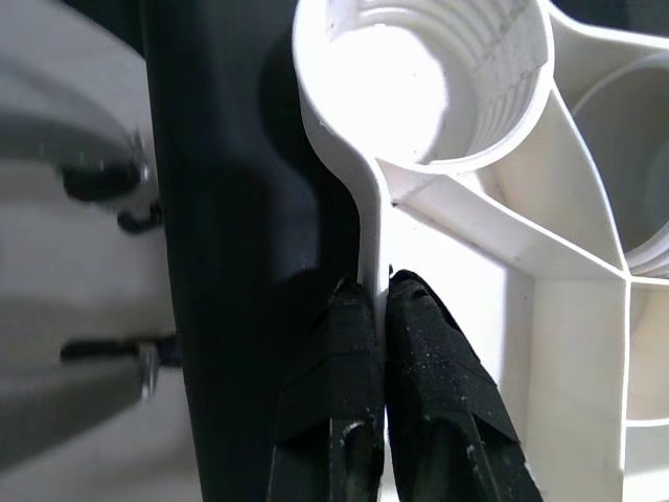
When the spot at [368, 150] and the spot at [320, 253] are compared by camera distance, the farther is the spot at [320, 253].
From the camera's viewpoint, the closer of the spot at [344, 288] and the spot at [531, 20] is the spot at [344, 288].
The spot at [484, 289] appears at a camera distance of 150 millimeters.
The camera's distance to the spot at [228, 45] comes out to 147 millimeters.
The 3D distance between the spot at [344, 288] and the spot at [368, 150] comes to 31 millimeters.
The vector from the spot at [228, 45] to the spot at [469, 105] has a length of 87 millimeters.
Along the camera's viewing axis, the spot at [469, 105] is 151 millimeters out.
